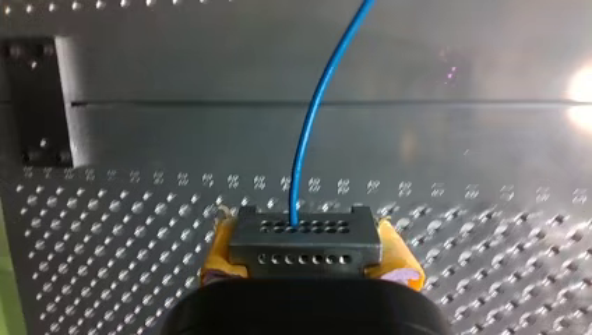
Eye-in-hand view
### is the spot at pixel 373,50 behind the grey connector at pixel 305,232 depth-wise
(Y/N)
Y.

